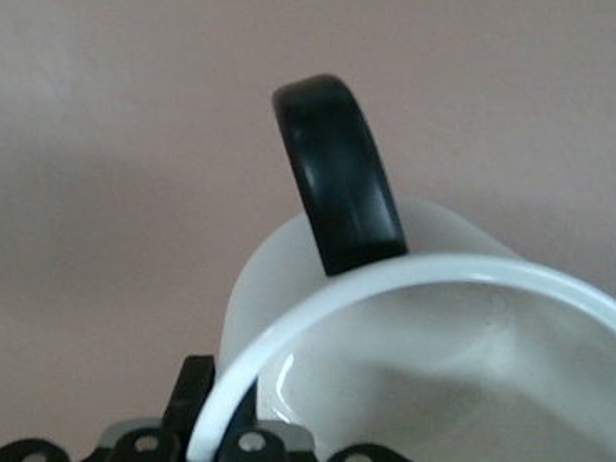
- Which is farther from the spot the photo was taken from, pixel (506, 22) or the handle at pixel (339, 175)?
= pixel (506, 22)
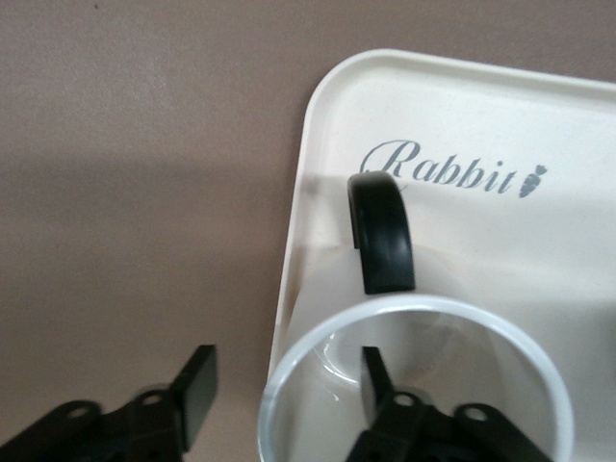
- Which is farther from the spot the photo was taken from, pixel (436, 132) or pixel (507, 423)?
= pixel (436, 132)
